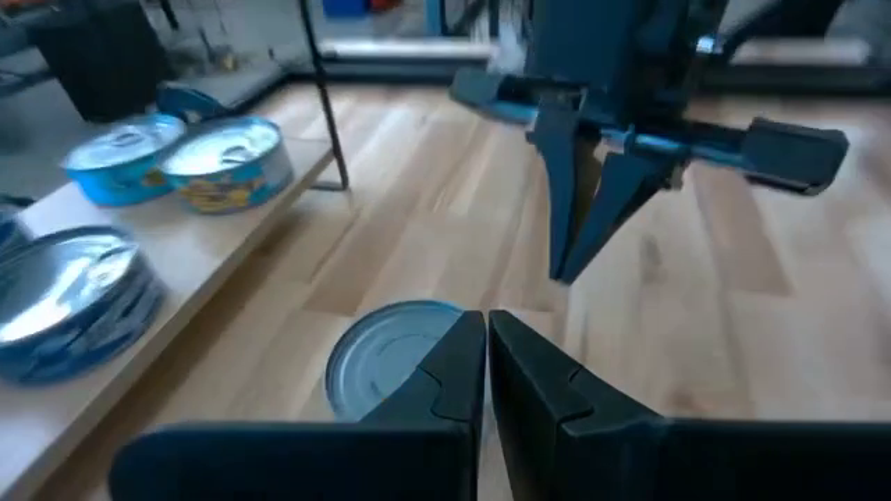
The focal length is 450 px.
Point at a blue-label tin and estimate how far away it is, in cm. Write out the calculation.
Position in the image: (227, 169)
Edge pixels: (171, 184), (282, 147)
Apparent size = √((282 - 171)² + (184 - 147)²) = 117 px
True size ≈ 7.6 cm
Depth = focal length · true size / apparent size = 450 · 7.6 / 117 = 29.2 cm
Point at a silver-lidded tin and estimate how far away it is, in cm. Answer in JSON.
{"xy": [81, 290], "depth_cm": 21.5}
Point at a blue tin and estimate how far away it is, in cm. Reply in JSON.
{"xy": [113, 162], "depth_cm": 31.3}
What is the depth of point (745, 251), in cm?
30.8
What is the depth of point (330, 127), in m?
0.37
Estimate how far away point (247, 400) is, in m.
0.25
